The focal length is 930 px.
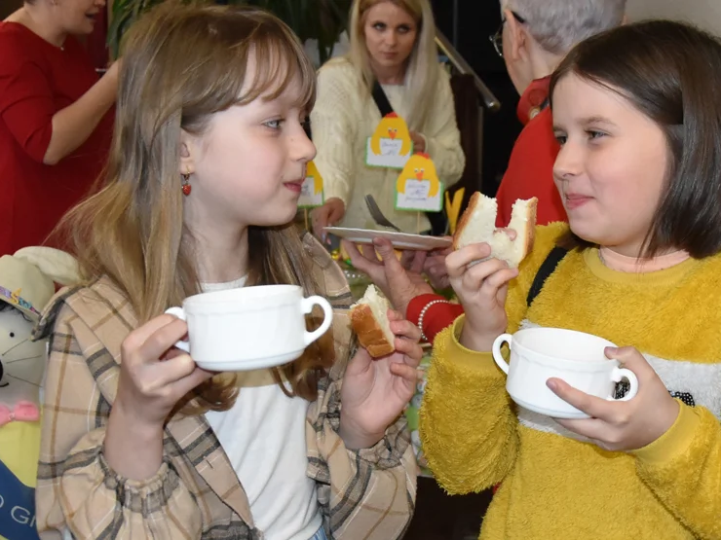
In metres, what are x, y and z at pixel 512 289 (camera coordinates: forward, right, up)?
(1.56, 0.25, -0.03)

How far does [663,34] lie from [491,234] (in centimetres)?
40

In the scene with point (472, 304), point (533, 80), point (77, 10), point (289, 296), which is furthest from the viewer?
point (77, 10)

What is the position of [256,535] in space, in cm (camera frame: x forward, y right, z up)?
(149, -17, -43)

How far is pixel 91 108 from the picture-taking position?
9.32 feet

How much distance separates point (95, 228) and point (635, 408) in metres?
0.91

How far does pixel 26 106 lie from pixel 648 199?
2.02m

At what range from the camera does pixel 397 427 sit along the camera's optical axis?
1.66m

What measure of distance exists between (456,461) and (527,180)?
2.44 ft

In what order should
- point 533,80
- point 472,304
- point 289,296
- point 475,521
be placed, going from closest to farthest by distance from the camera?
point 289,296 < point 472,304 < point 533,80 < point 475,521

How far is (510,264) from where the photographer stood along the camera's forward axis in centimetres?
143

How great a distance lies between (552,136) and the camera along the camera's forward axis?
1.96m

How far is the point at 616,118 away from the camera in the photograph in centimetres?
133

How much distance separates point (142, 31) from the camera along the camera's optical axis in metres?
1.58

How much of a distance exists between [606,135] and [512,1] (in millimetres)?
1020

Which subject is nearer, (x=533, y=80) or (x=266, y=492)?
(x=266, y=492)

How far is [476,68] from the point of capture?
655 cm

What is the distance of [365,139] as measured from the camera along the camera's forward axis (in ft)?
12.0

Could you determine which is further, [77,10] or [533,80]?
[77,10]

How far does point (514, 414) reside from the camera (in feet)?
4.95

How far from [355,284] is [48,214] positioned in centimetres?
98

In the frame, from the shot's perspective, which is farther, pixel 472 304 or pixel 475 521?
pixel 475 521

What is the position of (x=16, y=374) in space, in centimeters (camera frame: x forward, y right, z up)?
(235, -88, -26)
